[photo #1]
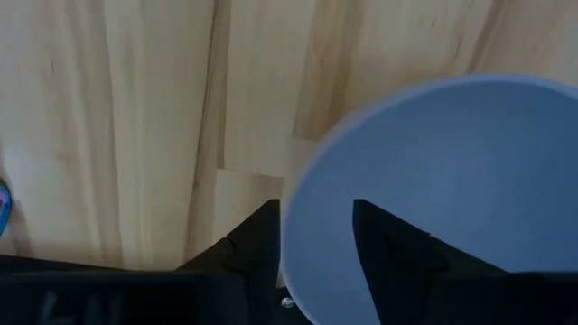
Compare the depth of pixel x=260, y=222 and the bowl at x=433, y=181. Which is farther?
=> bowl at x=433, y=181
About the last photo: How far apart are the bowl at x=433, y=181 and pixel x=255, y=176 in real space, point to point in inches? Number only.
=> 4.4
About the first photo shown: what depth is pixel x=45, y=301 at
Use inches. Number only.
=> 1.4
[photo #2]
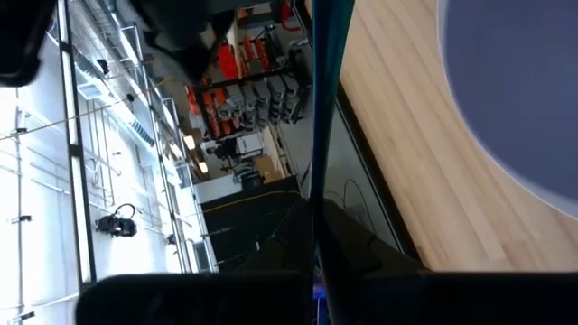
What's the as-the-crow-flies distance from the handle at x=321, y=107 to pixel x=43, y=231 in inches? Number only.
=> 155.1
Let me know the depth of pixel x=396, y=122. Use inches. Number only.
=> 15.2
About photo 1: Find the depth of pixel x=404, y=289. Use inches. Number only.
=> 2.7
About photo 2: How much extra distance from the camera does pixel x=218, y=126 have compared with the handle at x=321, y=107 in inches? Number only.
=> 134.0
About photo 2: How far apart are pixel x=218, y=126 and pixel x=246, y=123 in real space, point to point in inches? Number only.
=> 13.7
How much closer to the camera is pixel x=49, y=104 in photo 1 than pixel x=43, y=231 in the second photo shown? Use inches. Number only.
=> 111.1
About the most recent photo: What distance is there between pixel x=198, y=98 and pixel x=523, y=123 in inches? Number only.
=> 126.1
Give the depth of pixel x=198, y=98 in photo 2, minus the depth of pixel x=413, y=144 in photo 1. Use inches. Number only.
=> 114.9
